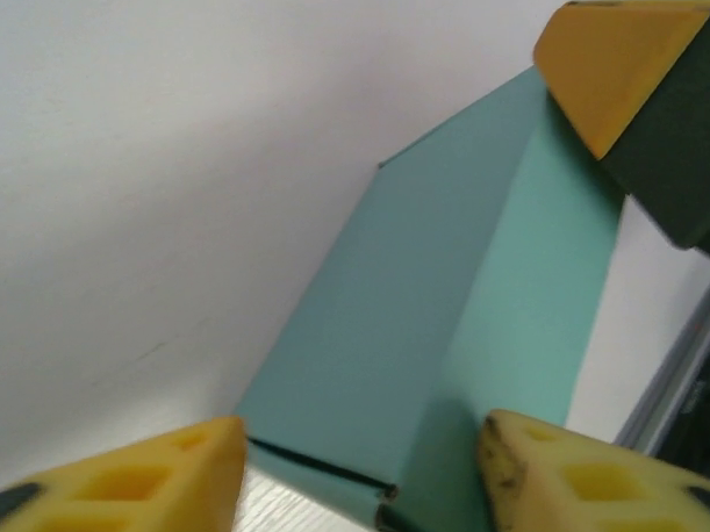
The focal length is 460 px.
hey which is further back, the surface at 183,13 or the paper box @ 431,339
Farther: the surface at 183,13
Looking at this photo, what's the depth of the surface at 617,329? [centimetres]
Maybe 32.3 cm.
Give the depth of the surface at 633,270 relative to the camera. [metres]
0.350 m.
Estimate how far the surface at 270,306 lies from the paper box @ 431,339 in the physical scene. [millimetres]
approx 94 mm
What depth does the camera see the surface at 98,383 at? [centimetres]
14.4 cm.
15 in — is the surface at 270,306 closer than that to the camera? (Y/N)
Y.
